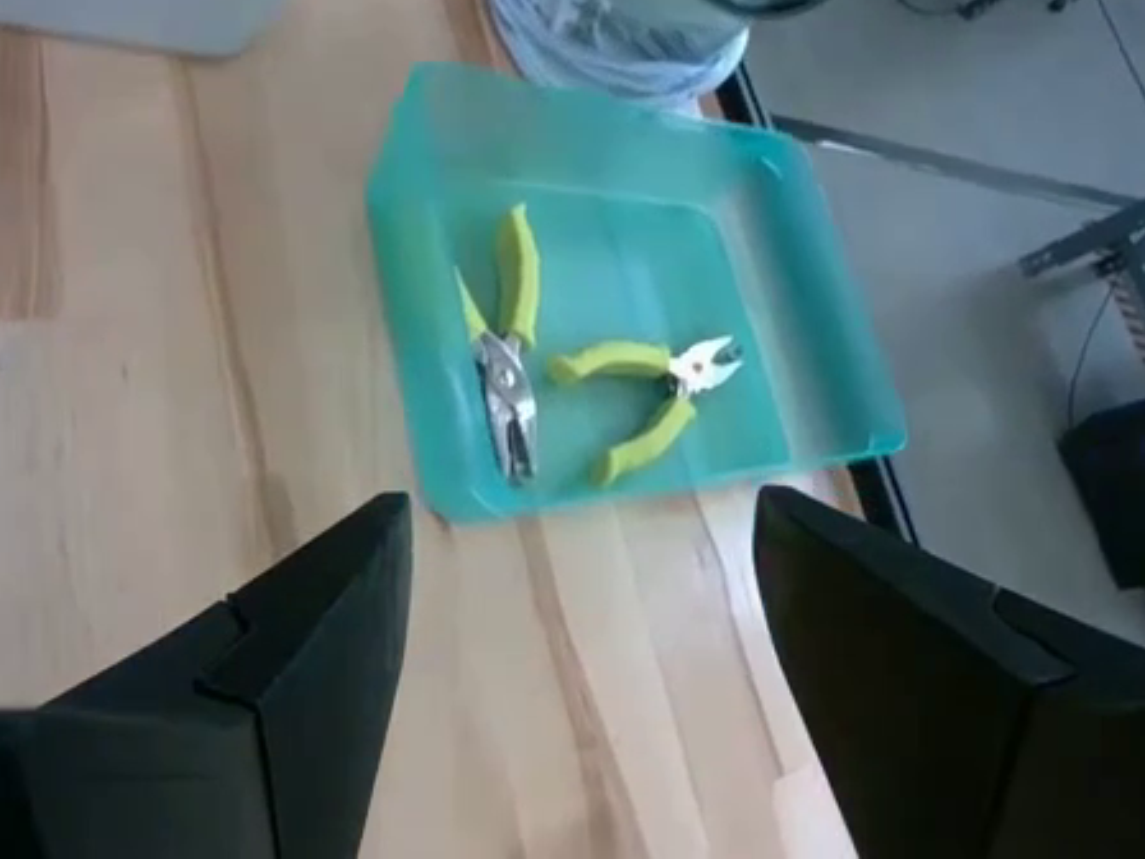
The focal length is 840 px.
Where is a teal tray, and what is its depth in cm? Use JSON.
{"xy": [676, 210], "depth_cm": 49.5}
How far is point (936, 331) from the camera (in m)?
2.316
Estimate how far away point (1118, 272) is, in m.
2.767
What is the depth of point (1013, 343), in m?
2.528
